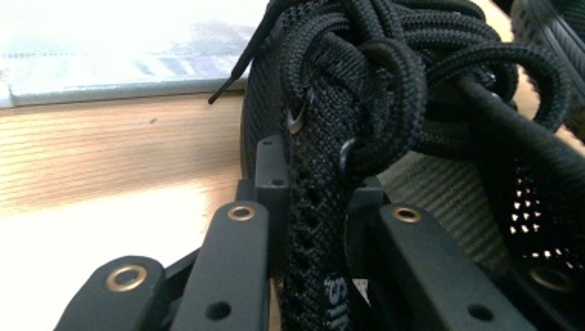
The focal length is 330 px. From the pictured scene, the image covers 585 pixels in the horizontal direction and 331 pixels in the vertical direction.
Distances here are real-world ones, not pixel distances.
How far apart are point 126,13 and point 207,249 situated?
7.69 inches

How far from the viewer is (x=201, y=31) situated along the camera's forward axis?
0.218 metres

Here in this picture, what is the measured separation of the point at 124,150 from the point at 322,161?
4.40 inches

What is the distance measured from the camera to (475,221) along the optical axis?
0.110 metres

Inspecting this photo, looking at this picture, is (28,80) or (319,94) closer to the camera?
(319,94)

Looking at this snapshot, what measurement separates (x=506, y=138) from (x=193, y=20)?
0.669 ft

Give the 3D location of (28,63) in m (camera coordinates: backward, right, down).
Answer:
(-0.157, -0.128, -0.050)

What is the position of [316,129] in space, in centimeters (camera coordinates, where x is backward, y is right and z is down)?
(-8.4, 0.6, -0.9)

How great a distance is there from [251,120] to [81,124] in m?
0.082

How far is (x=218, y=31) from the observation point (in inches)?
8.85

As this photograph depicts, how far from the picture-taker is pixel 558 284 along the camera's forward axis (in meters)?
0.064

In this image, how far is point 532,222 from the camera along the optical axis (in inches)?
3.65

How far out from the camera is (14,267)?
0.372 ft

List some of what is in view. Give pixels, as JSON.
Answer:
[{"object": "laces", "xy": [386, 69]}]

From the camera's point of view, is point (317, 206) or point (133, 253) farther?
point (133, 253)

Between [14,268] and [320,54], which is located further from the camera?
[14,268]

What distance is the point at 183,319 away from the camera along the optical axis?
5.0 cm

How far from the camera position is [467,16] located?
4.24 inches
